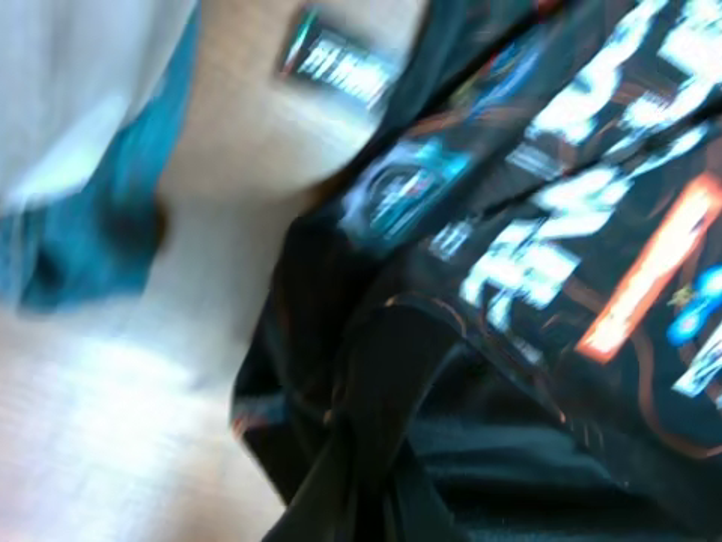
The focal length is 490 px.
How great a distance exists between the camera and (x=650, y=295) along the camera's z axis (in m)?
0.253

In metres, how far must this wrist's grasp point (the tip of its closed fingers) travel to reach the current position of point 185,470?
0.187

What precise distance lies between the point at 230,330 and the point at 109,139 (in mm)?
118

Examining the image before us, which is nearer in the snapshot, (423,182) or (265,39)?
(265,39)

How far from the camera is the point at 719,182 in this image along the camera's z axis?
23.9 centimetres

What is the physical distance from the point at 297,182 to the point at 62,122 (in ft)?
0.348

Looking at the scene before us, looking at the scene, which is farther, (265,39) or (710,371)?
(710,371)

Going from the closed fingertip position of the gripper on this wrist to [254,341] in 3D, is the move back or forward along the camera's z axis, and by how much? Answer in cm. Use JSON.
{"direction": "forward", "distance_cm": 12.9}

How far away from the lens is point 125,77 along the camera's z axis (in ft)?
0.363

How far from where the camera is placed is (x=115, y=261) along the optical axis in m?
0.176

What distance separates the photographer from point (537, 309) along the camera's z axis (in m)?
0.245

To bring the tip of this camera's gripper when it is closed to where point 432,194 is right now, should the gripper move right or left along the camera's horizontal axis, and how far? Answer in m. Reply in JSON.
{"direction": "right", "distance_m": 0.030}

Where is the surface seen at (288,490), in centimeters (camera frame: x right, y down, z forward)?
(-2.9, 8.9, 19.8)

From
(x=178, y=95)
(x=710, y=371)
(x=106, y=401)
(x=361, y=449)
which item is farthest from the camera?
(x=710, y=371)

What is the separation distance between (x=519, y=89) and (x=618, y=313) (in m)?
0.131

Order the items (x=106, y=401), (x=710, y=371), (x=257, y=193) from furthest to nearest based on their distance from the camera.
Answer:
(x=710, y=371) → (x=106, y=401) → (x=257, y=193)

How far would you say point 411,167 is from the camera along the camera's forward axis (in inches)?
8.14

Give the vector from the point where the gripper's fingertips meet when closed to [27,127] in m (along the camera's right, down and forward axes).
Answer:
(-0.069, -0.063, 0.006)

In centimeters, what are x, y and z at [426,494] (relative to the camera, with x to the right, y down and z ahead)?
(0.9, 3.0, 6.5)

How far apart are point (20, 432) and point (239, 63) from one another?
0.190m

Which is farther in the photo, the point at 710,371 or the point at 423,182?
the point at 710,371

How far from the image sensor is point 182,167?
195 mm

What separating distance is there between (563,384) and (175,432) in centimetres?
20.1

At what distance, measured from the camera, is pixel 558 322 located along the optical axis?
9.84 inches

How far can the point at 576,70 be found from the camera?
208mm

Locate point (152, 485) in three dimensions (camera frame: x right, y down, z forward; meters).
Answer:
(-0.104, 0.107, 0.245)

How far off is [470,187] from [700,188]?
0.402 ft
